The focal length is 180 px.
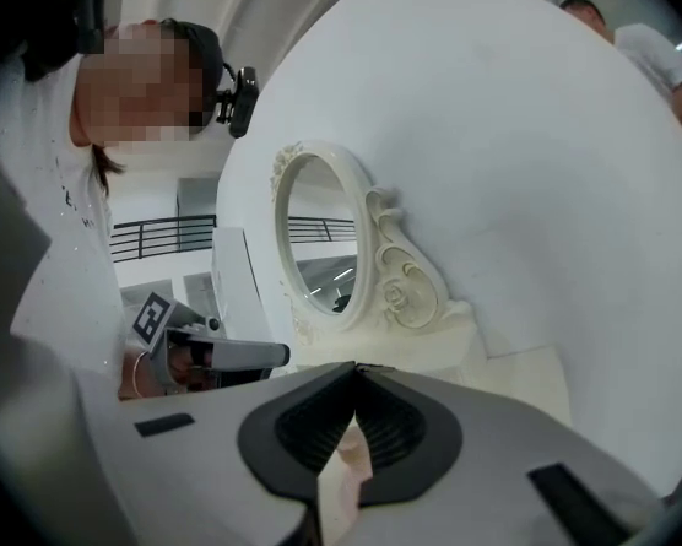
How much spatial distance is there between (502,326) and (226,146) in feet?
20.583

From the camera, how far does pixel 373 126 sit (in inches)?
15.09

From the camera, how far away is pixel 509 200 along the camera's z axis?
22.0 cm

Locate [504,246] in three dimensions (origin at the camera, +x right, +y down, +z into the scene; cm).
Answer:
(26.8, -4.5, 24.0)

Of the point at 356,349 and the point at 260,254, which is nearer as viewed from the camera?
the point at 356,349

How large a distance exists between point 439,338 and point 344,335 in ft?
0.990

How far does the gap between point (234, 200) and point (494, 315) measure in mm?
2118

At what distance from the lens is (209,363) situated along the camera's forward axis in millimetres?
153

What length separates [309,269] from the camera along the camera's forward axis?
0.728m

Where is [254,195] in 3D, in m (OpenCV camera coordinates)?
(-0.583, -0.514, 1.138)

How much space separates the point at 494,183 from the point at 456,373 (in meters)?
0.302

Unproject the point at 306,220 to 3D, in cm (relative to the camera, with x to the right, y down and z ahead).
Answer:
(-13.6, -20.3, 69.6)

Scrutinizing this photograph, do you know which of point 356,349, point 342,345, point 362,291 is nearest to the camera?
point 362,291

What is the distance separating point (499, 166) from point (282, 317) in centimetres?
110.6

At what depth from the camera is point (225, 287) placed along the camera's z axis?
1276 mm

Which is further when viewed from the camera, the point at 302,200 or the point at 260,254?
the point at 260,254

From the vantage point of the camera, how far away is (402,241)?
0.357 meters

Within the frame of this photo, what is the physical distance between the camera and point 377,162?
398 millimetres

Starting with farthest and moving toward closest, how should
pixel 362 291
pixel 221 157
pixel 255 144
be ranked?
pixel 221 157
pixel 255 144
pixel 362 291

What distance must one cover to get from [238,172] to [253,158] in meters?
0.545

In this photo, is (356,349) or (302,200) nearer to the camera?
(356,349)

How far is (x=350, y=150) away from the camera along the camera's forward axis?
0.450 m

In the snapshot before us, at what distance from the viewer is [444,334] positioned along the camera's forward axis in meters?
0.300
